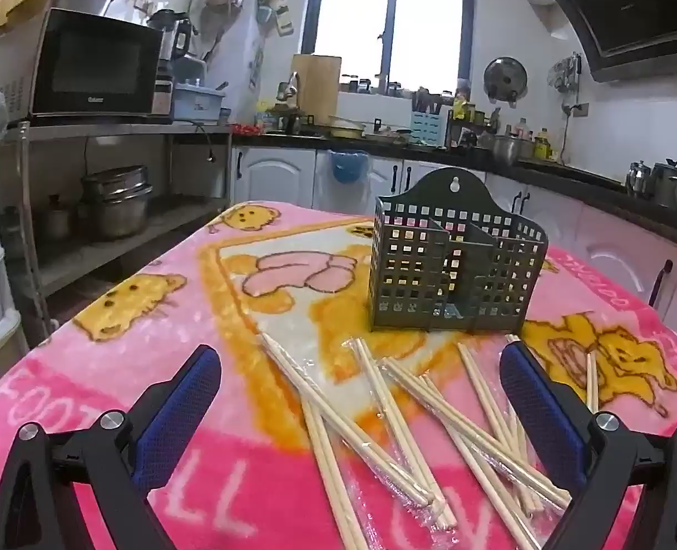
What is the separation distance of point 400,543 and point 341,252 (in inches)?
17.74

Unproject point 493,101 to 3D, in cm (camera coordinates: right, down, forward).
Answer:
(97.9, -109.6, 181.6)

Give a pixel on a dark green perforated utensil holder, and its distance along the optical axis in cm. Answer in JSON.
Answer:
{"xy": [453, 259], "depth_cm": 32.7}

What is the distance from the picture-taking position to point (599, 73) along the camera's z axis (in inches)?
41.72

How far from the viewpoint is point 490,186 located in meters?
1.436

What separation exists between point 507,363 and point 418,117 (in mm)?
2094

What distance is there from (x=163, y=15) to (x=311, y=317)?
121.7 centimetres

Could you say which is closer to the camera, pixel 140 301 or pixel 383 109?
pixel 140 301

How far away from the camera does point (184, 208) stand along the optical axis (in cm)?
136.8

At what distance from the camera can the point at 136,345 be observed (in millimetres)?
264

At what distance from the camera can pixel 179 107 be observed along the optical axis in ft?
3.676

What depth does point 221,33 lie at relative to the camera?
4.968 feet

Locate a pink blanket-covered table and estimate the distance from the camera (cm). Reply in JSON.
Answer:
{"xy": [78, 393], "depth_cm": 19.3}

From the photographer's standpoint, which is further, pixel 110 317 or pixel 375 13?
pixel 375 13

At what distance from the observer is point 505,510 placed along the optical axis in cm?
14.3

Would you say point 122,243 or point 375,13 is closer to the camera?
point 122,243

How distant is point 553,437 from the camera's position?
0.067m

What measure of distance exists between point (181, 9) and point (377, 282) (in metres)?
1.849

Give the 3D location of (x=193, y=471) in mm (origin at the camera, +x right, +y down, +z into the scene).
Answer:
(-85, 115, 162)
